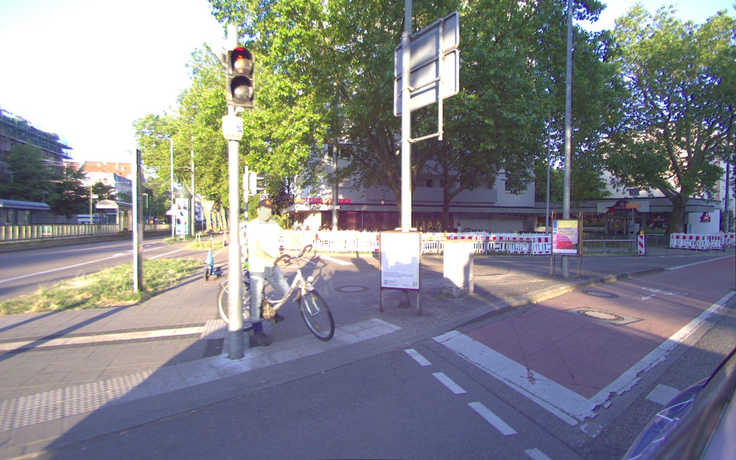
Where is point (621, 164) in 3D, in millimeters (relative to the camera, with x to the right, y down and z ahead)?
(21901, -4983, 32201)

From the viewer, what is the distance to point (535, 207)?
1644 inches

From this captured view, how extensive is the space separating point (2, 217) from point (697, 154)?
63726 millimetres

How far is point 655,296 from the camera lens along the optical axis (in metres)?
8.16

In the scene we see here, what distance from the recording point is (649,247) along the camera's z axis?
85.7ft

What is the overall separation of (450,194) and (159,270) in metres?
27.3

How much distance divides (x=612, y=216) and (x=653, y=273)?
3919cm

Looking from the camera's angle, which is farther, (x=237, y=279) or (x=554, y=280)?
(x=554, y=280)

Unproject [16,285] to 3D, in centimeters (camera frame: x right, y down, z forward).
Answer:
(-840, 140, 922)

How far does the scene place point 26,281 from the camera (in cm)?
980

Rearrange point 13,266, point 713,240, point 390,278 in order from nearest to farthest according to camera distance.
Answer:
1. point 390,278
2. point 13,266
3. point 713,240

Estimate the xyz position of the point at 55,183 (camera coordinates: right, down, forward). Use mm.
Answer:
(-56585, -7485, 69984)

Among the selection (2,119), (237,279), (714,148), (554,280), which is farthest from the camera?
(2,119)

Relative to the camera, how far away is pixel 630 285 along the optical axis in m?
9.46

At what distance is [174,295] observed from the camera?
7.40 m

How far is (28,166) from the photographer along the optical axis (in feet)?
186

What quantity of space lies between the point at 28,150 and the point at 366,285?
72.9 metres

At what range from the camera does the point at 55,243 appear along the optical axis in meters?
24.5

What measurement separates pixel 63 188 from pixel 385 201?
216 feet

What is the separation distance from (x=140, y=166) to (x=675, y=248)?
31.3 metres

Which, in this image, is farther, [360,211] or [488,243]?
[360,211]

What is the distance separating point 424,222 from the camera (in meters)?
40.1

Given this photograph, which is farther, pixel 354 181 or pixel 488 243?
pixel 354 181
